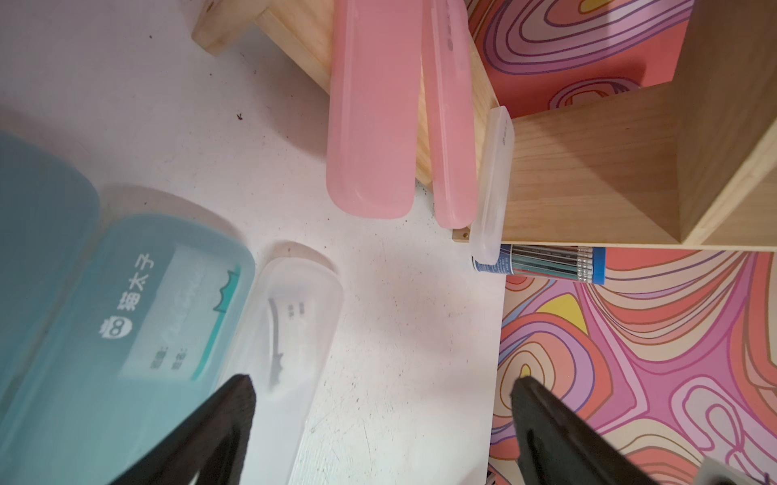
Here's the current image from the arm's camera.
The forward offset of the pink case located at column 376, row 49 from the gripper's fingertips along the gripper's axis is 144 mm.
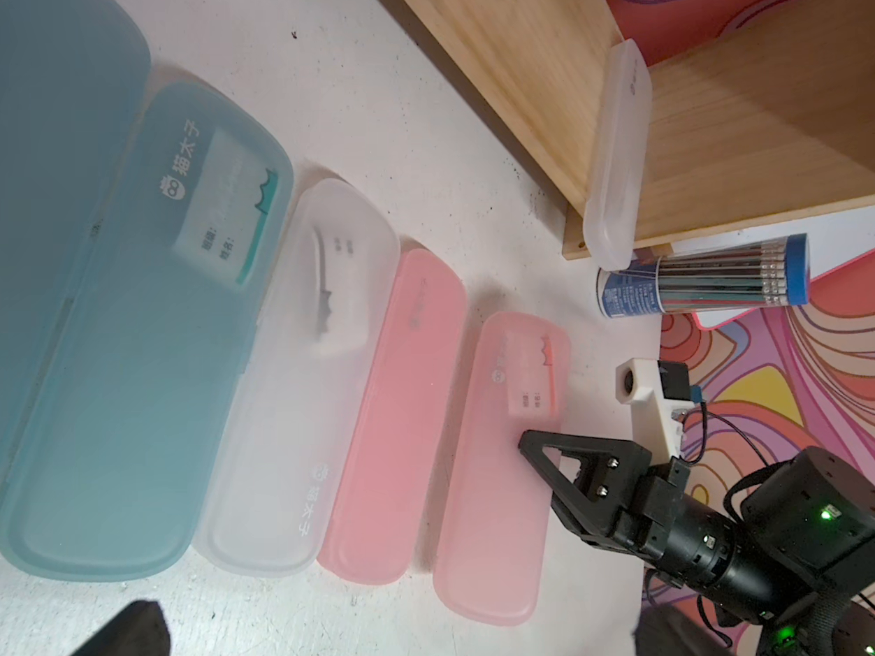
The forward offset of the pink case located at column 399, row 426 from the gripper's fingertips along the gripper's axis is 207 mm.
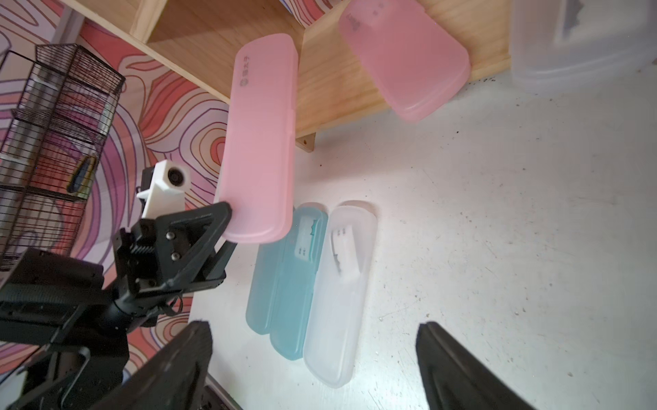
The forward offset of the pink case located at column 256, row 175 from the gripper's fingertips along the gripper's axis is 156 mm.
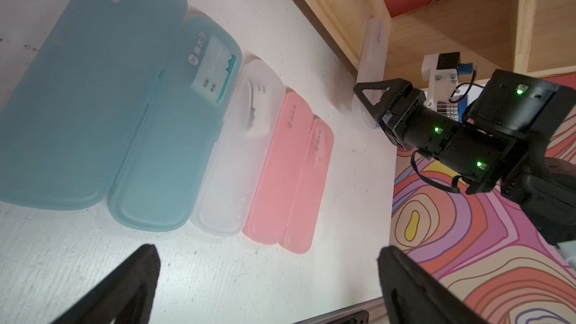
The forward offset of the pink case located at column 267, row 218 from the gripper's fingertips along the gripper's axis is 165 mm.
